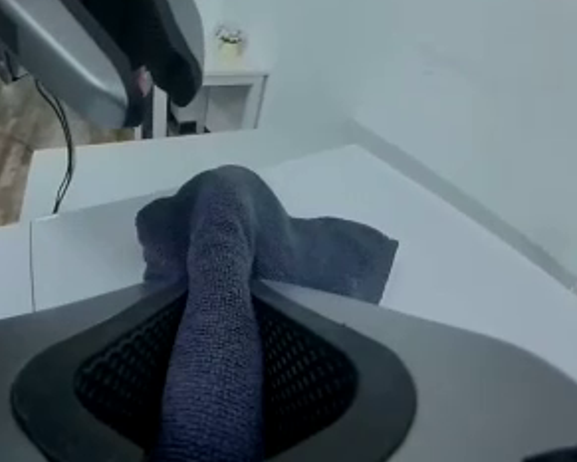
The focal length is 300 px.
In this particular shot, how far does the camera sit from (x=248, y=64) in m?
1.417

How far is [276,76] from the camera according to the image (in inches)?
53.41

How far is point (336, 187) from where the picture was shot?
0.245 m

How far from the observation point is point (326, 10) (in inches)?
38.75

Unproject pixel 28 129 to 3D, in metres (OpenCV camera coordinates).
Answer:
(-2.086, -0.687, 1.755)

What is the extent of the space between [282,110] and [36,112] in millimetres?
2307

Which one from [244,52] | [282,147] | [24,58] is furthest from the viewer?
[244,52]

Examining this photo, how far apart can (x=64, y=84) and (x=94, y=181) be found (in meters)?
0.566

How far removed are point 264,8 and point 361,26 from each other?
26.75 inches

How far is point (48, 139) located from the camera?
1745 millimetres

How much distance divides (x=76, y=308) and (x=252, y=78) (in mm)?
1525

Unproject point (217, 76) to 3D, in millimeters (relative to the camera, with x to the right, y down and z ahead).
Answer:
(-328, -731, 1269)

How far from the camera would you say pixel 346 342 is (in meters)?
0.079

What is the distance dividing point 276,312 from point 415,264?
5.37 inches

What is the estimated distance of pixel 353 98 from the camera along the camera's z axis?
1037 millimetres

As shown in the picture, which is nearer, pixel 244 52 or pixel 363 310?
pixel 363 310

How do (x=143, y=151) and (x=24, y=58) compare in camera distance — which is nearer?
(x=24, y=58)

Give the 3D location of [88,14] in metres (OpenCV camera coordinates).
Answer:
(-0.073, -0.076, 0.074)

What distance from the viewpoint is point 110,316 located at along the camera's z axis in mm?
79

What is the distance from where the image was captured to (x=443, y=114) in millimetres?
804

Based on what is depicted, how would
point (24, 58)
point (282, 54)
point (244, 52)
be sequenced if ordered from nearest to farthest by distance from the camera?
point (24, 58), point (282, 54), point (244, 52)

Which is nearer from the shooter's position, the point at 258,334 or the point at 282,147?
the point at 258,334

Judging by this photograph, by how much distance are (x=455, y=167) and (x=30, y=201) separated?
1.062 m
